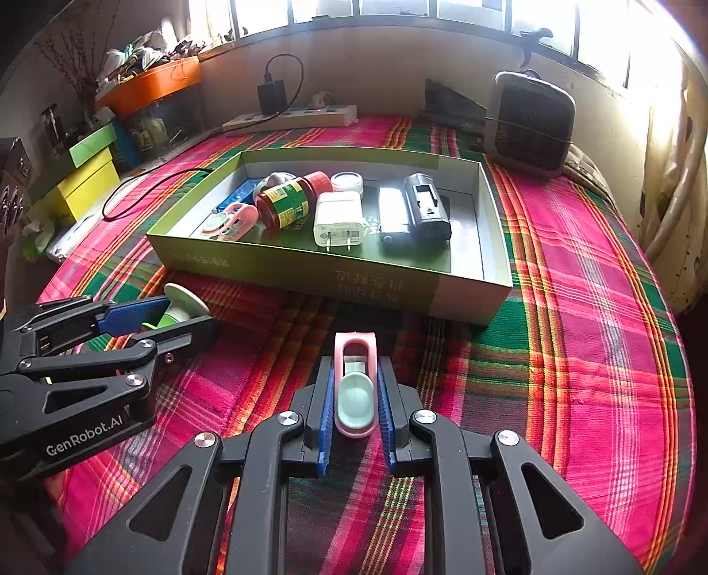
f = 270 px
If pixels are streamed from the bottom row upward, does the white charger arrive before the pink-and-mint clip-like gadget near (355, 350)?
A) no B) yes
A
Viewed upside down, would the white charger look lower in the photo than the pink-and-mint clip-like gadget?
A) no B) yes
B
